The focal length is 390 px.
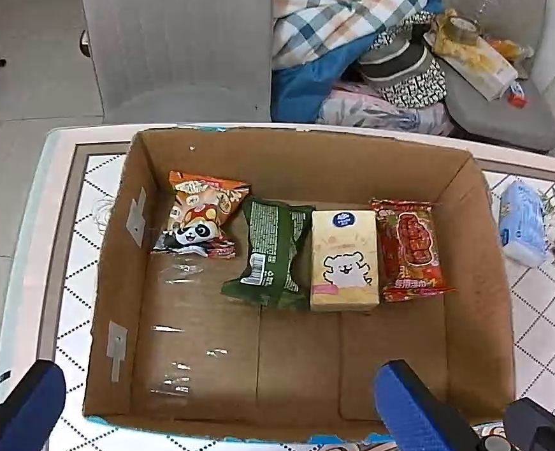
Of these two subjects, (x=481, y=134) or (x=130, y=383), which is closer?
(x=130, y=383)

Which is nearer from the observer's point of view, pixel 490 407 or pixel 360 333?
pixel 490 407

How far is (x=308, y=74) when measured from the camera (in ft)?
2.790

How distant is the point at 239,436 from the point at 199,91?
753 millimetres

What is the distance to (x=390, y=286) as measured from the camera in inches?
14.01

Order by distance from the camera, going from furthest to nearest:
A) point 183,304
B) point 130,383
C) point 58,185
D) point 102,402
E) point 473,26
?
point 473,26, point 58,185, point 183,304, point 130,383, point 102,402

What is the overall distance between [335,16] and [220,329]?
2.443ft

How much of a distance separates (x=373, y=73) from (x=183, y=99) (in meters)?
0.479

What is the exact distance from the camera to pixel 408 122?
39.21 inches

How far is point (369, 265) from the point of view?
1.127ft

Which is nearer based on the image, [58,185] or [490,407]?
[490,407]

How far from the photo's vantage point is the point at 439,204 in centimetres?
40.6

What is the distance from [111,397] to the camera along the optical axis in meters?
0.265

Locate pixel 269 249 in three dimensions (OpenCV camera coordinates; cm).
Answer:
(-0.7, 2.1, 34.1)

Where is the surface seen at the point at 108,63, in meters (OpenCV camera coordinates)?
(-0.346, -0.351, 0.723)

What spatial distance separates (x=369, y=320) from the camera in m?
0.368

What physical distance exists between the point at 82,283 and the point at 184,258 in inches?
4.44

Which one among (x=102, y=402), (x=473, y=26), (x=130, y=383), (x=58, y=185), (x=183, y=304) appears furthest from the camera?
(x=473, y=26)

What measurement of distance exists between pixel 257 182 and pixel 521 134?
2.933 feet

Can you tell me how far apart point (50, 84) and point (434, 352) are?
65.11 inches

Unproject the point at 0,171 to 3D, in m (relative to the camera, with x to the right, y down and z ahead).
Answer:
(-1.012, -0.218, 1.174)

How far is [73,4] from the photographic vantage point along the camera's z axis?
1622 millimetres

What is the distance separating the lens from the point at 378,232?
380 millimetres
